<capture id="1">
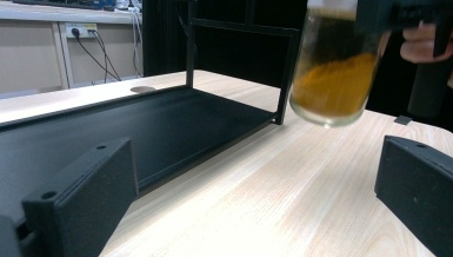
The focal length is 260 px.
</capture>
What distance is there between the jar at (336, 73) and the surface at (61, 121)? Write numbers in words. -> Thirty-one centimetres.
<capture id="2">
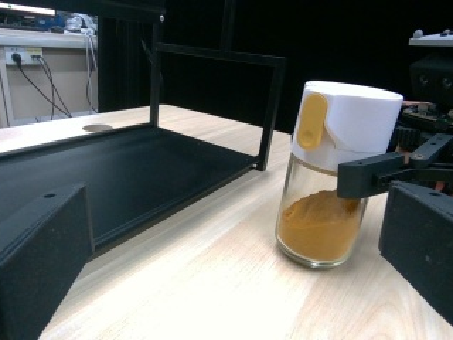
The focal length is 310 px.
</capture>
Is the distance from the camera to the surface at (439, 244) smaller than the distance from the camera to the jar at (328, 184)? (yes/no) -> Yes.
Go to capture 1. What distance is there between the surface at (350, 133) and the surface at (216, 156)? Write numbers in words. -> Twenty-one centimetres.
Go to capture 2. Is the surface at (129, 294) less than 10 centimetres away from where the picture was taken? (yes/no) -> No.
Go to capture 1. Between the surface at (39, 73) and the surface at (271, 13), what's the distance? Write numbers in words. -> One hundred twenty-six centimetres.
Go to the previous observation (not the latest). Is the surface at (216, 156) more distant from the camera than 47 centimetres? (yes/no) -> No.
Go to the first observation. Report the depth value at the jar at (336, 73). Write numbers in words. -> Seventeen centimetres.
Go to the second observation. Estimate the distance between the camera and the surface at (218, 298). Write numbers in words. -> Nineteen centimetres.
